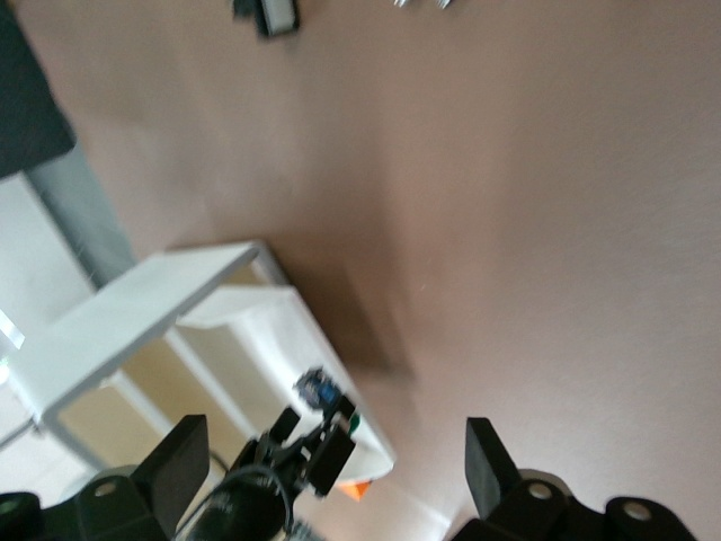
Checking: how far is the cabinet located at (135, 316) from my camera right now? Approximately 50.3 centimetres.
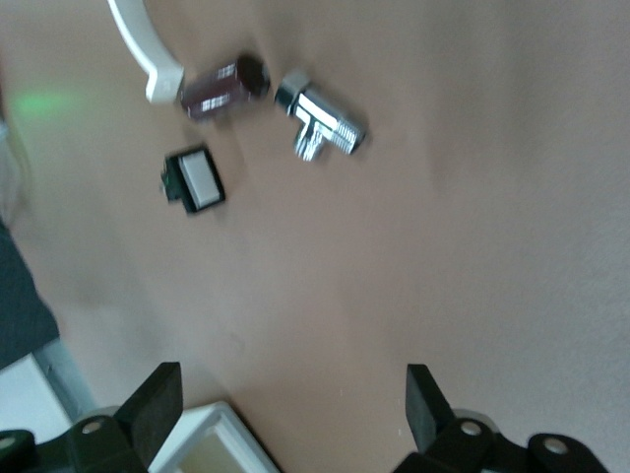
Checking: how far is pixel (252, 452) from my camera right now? Approximately 45.6 centimetres.
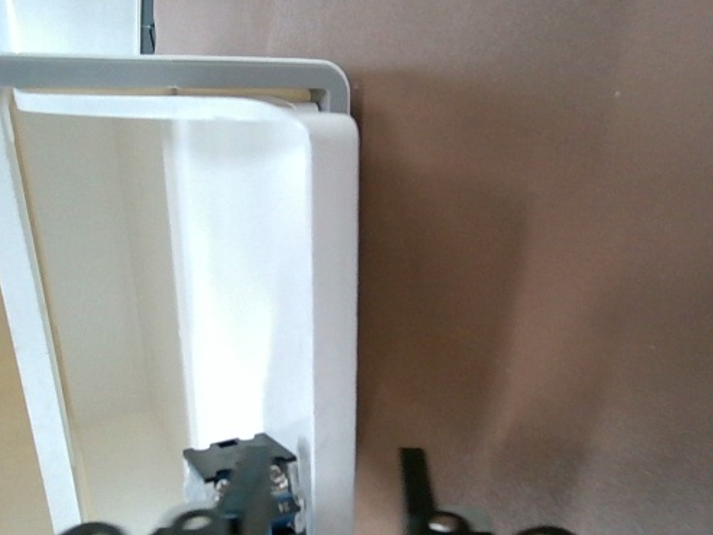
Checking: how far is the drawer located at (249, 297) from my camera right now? Approximately 25.3 centimetres.
